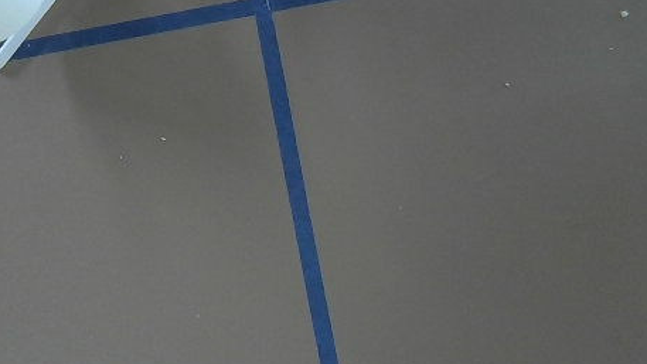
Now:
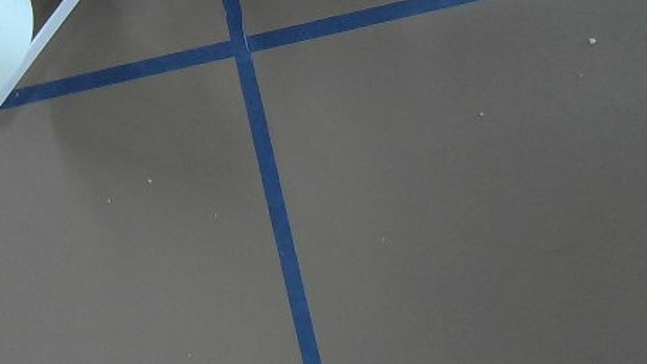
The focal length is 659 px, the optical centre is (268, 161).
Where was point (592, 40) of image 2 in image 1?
[624, 13]
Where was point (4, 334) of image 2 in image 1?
[10, 290]
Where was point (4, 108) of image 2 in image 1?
[16, 59]
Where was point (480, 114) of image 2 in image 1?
[505, 84]
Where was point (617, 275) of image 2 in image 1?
[636, 255]
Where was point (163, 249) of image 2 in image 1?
[174, 210]
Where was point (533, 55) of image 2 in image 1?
[562, 27]
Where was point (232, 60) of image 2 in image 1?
[253, 18]
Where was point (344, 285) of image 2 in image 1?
[357, 254]
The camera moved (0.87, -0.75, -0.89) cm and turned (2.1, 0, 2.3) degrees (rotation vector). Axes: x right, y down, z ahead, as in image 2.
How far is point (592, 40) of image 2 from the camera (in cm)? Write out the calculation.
In image 1: (624, 13)
Lens distortion: small
Without the rotation = (624, 13) rotated by (-2.1, 0, -2.3) degrees = (615, 24)
Disparity in x = 615 - 592 = 23 px
Pixels from centre = 615 - 268 = 347 px
Depth = (focal length * move right - pixels from centre * move ahead) / disparity = (659 * 0.87 - 347 * (-0.89)) / 23 = (573.33 - (-308.83)) / 23 = 882.16 / 23 = 38.4 cm
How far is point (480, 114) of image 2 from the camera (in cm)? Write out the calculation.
In image 1: (505, 84)
Lens distortion: small
Without the rotation = (505, 84) rotated by (-2.1, 0, -2.3) degrees = (501, 99)
Disparity in x = 501 - 480 = 21 px
Pixels from centre = 501 - 268 = 233 px
Depth = (focal length * move right - pixels from centre * move ahead) / disparity = (659 * 0.87 - 233 * (-0.89)) / 21 = (573.33 - (-207.37)) / 21 = 780.7 / 21 = 37.2 cm
